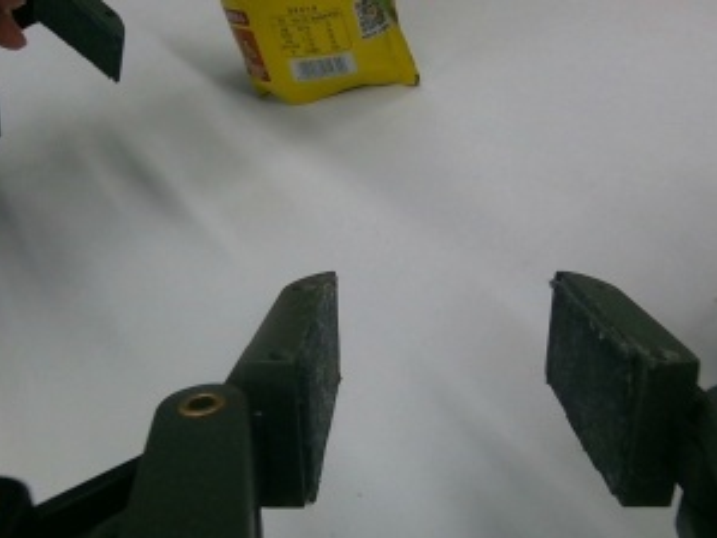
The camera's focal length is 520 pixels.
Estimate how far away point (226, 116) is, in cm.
29.0
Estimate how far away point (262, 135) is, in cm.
27.3
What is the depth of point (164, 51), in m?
0.351
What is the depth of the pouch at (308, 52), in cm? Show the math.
True size ~ 8.9 cm
Opposite edges: (240, 52), (411, 52)
Size in pixels = 411 - 240 = 171 px
Distance from the camera = focal length * true size / size in pixels = 520 * 8.9 / 171 = 27.1 cm
